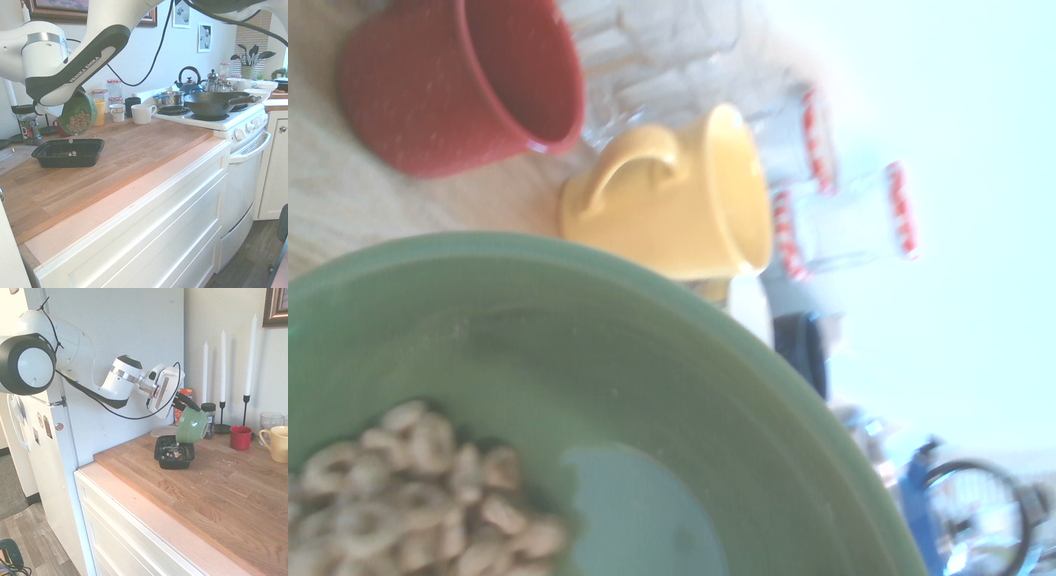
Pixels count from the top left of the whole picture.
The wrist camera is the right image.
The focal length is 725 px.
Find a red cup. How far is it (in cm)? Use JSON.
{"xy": [456, 82], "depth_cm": 29.5}
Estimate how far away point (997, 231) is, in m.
0.566
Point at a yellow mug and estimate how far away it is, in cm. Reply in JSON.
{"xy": [672, 205], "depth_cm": 38.6}
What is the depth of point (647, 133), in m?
0.385
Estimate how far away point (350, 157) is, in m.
0.313
